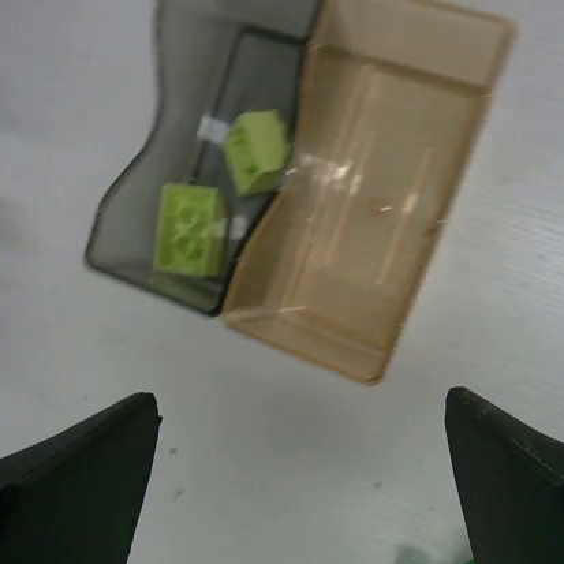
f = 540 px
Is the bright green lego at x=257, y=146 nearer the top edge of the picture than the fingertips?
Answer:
yes
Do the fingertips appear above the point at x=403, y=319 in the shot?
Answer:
no
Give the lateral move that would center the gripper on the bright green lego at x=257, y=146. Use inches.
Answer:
left: 1.0 in
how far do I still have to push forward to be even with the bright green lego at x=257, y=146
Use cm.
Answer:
16.5 cm
